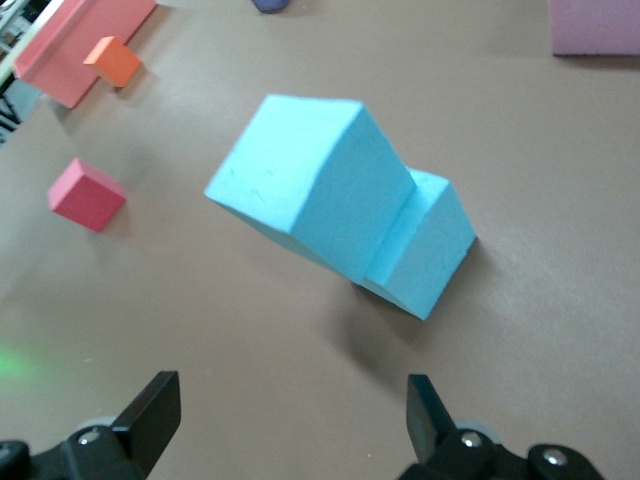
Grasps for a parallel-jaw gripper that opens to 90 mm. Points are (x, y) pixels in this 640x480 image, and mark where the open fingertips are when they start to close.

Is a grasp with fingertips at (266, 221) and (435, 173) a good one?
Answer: No

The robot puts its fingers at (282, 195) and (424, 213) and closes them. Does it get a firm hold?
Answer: No

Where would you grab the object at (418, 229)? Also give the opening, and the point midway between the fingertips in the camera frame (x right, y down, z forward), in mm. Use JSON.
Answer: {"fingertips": [[241, 232], [401, 143]], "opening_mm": 90, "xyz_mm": [-4, -23, 183]}

